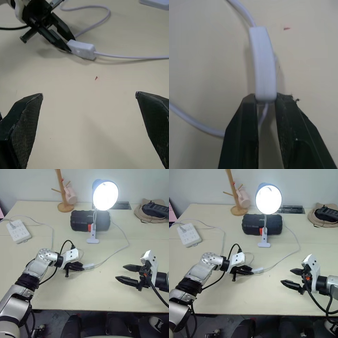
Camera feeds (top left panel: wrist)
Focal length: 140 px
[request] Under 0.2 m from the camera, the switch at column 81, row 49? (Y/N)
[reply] N.
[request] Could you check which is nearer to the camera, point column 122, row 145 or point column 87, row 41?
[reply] In the comparison between point column 122, row 145 and point column 87, row 41, the closer to the camera is point column 122, row 145.
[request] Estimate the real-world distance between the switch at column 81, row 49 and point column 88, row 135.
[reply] The actual distance between the switch at column 81, row 49 and point column 88, row 135 is close to 0.140 m.
